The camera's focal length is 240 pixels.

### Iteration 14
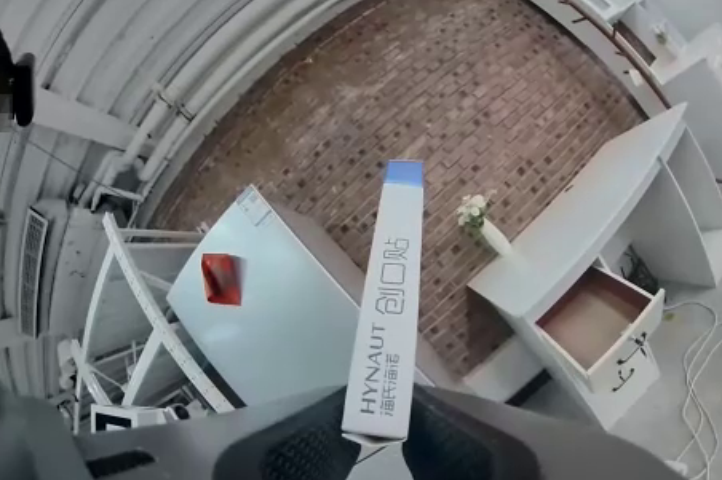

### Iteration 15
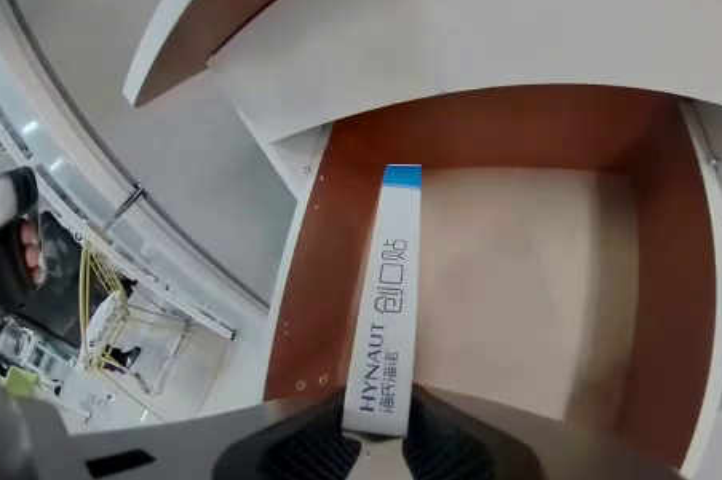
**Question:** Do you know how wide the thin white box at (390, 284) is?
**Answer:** Around 2.3 cm across.

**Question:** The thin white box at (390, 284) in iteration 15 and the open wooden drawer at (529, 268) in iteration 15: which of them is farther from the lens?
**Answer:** The open wooden drawer.

